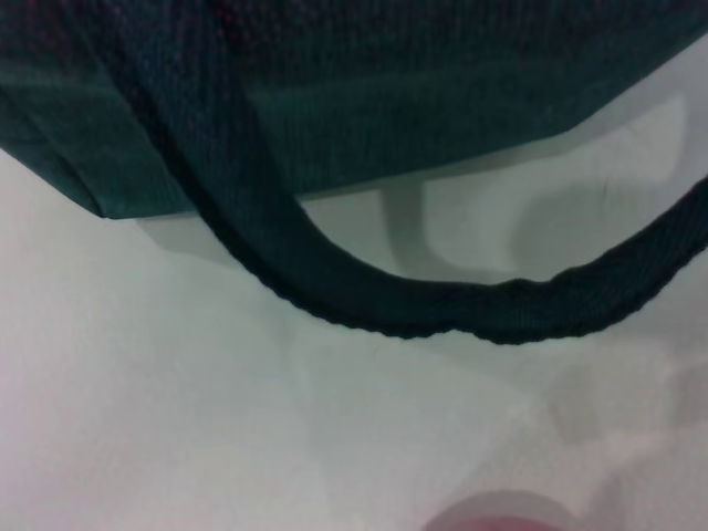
Can you estimate how far point (13, 366) is from point (261, 413)?
(1) 4.9cm
(2) 9.6cm
(2)

How far back from the lens is point (13, 366)?
(1) 25.3cm
(2) 6.0cm
(3) 12.3cm
(1)

How far does the camera sit from point (183, 227)?
(1) 26.1cm
(2) 38.6cm
(1)

